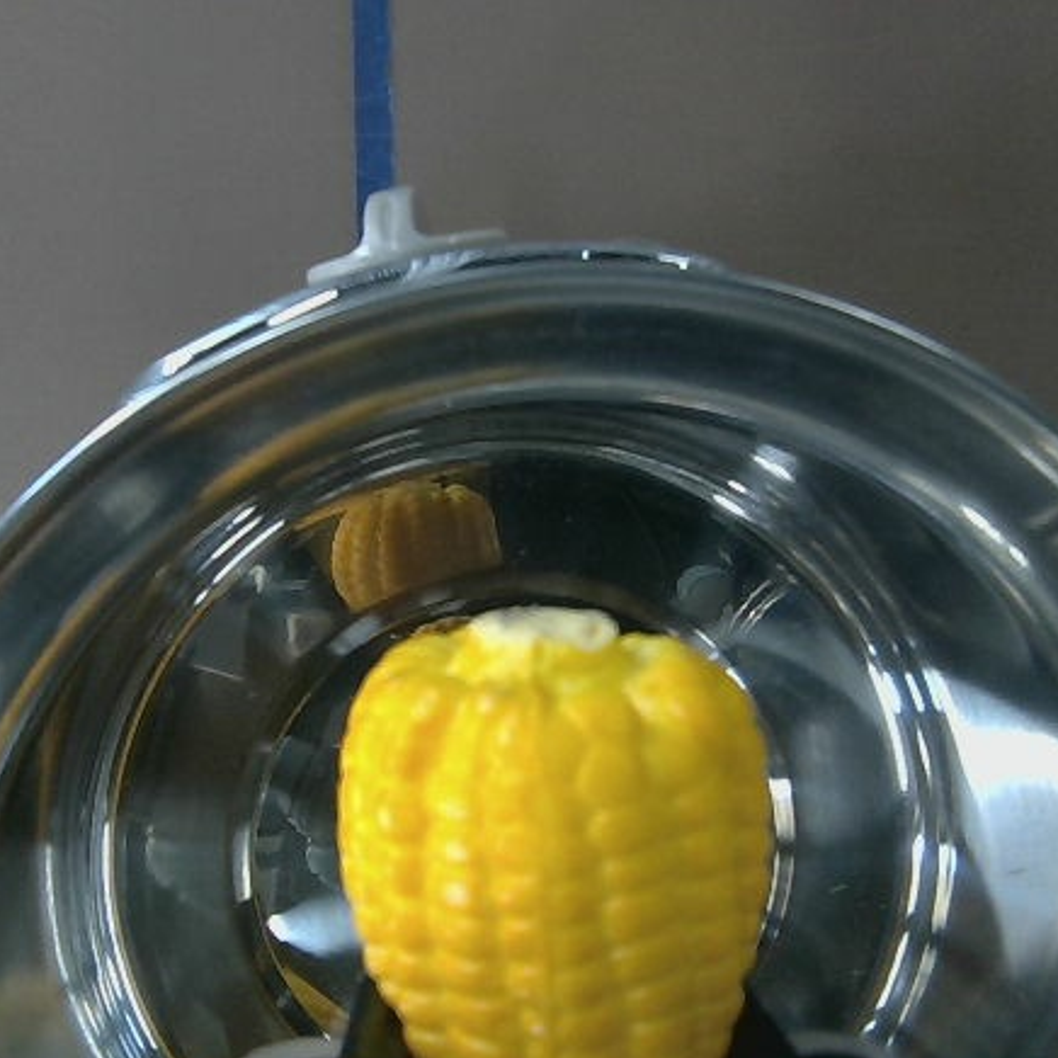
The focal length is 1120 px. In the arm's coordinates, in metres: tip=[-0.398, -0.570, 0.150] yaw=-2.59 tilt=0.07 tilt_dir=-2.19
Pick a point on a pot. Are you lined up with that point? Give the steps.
Pot: pixel (103, 945)
Going straight down, the gripper lands at: (539, 986)
Gap right in the picture ≈ -0.077 m
Gap up in the picture ≈ -0.016 m (as if seen from straight overhead; perspective puts the point's pixel above the landing spot)
Picture right, in the arm's axes = (cos(yaw), sin(yaw)) = (cos(-2.59), sin(-2.59)) = (-0.852, -0.524)
Picture up, in the arm's axes = (-sin(yaw), cos(yaw)) = (0.524, -0.852)
Move = gap right × picture right + gap up × picture up = -0.077 × (-0.852, -0.524) + (-0.016) × (0.524, -0.852) = (0.057, 0.054) m
Target = tip + move = (-0.398, -0.570) + (0.057, 0.054) = (-0.341, -0.516) m
Distance to move = √(0.057² + 0.054²) = 0.079 m
Lined up (within 0.02 m)? 0.079 ≥ 0.02, so no
